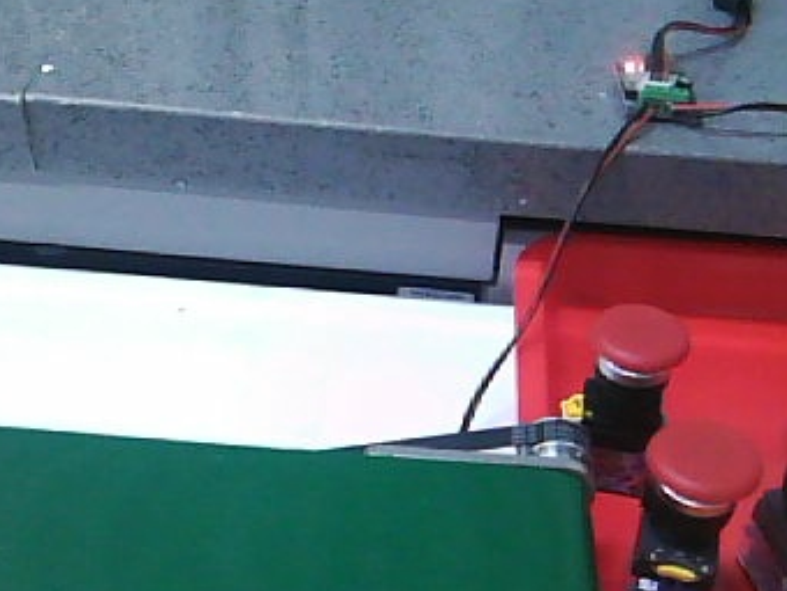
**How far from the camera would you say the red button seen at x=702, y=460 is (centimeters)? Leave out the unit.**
38.3

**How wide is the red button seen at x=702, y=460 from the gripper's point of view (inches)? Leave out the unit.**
1.5

